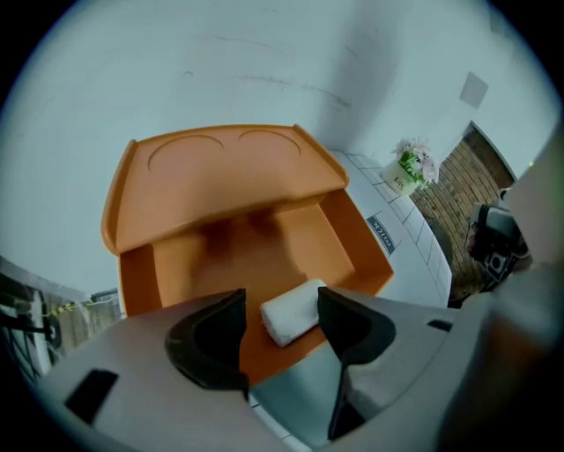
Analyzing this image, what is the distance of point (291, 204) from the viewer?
0.169 metres

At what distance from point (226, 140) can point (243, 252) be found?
0.445 ft

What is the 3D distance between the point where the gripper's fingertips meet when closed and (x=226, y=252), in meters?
0.080

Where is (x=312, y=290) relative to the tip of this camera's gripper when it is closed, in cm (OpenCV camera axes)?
(1.9, 0.5, 0.0)

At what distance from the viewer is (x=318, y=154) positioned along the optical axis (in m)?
0.174

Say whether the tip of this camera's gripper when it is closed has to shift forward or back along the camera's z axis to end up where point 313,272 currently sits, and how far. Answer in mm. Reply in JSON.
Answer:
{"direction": "forward", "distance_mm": 47}

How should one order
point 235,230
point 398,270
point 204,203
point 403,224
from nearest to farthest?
point 204,203, point 235,230, point 398,270, point 403,224

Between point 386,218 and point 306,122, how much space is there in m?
0.298

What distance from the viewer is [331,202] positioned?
187 millimetres

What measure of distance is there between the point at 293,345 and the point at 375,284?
109 millimetres

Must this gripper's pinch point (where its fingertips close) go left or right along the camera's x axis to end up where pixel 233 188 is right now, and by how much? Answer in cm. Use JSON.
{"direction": "left", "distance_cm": 5.0}

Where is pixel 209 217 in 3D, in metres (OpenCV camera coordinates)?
(-0.054, -0.006, 0.090)

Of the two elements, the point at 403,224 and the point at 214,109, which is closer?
the point at 214,109

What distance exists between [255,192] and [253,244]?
6.6 cm

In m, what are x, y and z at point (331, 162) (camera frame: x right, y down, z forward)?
(0.066, -0.085, 0.165)

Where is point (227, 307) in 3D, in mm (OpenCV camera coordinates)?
(-32, 48, 68)

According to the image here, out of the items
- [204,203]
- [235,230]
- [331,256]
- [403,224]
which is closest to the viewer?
[204,203]

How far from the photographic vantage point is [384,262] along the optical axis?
133mm

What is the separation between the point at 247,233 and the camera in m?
0.157

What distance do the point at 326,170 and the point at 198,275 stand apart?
0.192m

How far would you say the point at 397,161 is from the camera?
32.1cm

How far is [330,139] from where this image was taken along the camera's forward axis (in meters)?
0.338

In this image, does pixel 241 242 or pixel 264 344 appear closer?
pixel 264 344

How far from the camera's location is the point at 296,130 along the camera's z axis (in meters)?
0.192

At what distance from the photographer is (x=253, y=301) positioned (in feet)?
0.408

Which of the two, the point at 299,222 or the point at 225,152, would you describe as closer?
the point at 225,152

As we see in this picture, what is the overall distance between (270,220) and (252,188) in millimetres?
68
